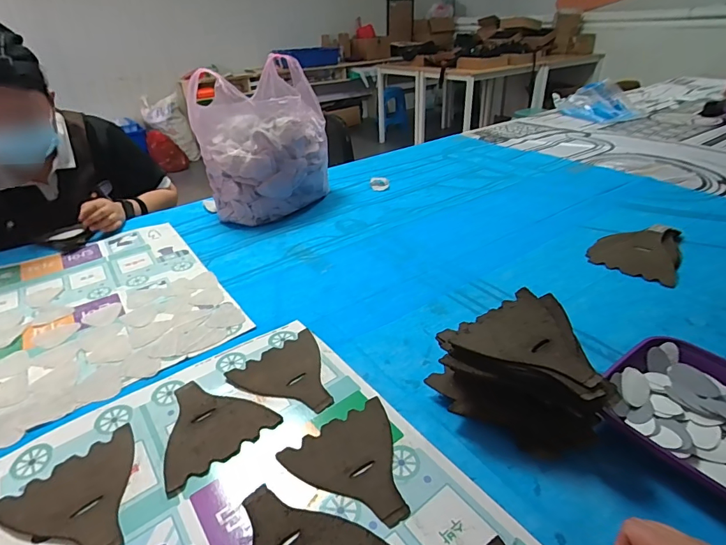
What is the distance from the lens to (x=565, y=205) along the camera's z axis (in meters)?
0.974

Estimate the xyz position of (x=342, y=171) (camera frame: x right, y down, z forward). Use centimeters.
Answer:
(-6.2, -30.2, 125.5)

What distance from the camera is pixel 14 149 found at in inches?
35.23

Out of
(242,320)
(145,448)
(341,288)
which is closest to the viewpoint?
(145,448)

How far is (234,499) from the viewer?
41.5cm

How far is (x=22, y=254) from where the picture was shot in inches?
34.59

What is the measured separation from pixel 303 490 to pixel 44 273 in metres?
0.726

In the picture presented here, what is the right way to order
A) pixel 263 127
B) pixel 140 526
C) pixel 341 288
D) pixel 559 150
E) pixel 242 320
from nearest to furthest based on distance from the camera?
pixel 140 526 < pixel 242 320 < pixel 341 288 < pixel 263 127 < pixel 559 150

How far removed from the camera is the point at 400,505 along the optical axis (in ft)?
1.321

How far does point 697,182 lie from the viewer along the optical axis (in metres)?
1.065

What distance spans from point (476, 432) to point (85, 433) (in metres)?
0.445

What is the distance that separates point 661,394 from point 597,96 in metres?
1.534

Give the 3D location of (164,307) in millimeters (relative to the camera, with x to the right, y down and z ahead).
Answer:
(-329, 59, 698)

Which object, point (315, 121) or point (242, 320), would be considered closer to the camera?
point (242, 320)

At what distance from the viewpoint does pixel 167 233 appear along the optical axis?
0.942m

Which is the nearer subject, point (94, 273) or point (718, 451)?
point (718, 451)

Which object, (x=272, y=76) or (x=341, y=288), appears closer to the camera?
(x=341, y=288)

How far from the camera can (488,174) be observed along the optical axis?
117.2 centimetres

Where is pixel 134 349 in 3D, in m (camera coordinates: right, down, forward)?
(-0.329, 0.111, 0.607)

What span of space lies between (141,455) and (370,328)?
32.7 cm

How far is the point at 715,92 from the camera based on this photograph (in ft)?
5.337

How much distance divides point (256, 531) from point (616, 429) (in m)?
0.370

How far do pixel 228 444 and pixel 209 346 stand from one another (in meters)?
0.186
